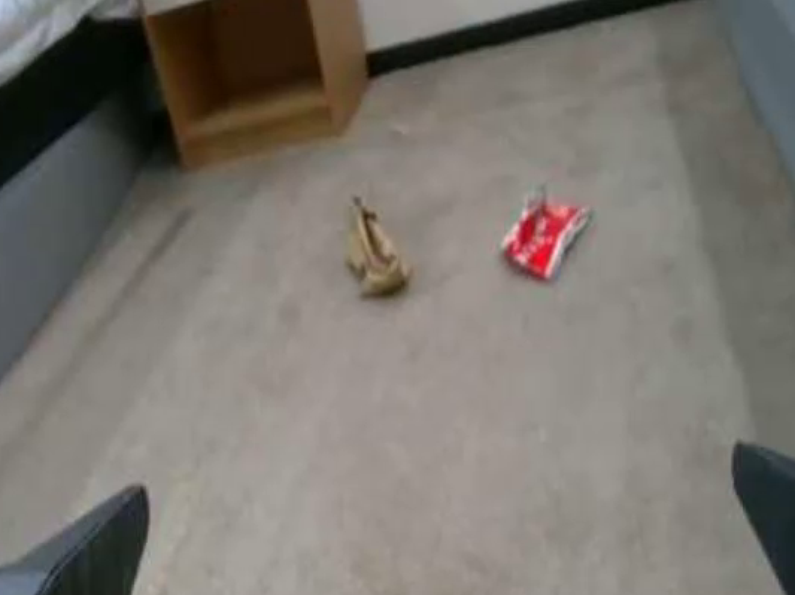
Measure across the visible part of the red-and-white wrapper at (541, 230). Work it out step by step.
Physical size ≈ 7.6 cm
Opposite edges: (520, 218), (568, 247)
Apparent size = √((568 - 520)² + (247 - 218)²) = 56 px
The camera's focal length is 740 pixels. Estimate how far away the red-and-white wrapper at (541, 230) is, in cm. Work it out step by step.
Depth = focal length × physical size / apparent size = 740 × 7.6 / 56 = 100.4 cm
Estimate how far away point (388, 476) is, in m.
0.80
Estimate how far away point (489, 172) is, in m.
1.30
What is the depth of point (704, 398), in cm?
76.0
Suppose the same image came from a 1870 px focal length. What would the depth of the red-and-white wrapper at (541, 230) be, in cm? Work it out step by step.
Depth = focal length × physical size / apparent size = 1870 × 7.6 / 56 = 253.8 cm
